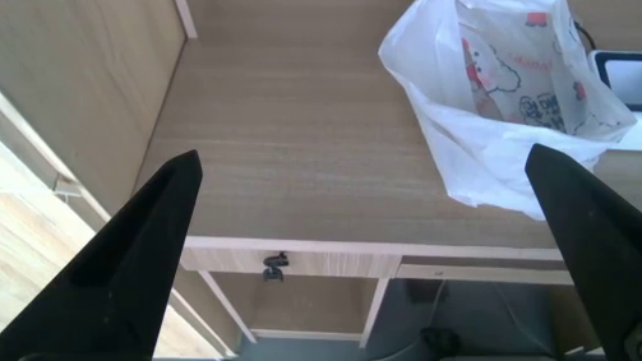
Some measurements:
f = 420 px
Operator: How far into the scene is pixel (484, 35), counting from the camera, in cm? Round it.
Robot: ~59cm
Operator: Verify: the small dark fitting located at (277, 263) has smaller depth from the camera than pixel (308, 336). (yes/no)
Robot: Yes
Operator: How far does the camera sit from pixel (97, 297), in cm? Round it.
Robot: ~8cm
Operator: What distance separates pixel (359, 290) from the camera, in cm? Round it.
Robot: ~101cm
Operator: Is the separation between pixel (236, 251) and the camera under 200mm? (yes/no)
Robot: No
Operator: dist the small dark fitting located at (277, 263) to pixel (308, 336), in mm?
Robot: ~599mm
